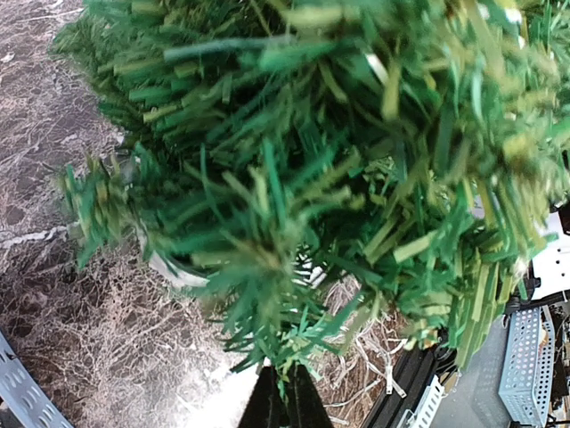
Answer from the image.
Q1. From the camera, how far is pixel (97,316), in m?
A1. 0.19 metres

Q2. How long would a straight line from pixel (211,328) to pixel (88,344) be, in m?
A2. 0.10 metres

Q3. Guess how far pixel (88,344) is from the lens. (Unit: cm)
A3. 18 centimetres

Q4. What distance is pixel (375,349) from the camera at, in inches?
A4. 12 inches

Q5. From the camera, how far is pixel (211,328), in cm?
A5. 23 centimetres

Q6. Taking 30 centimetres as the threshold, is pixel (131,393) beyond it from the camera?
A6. no

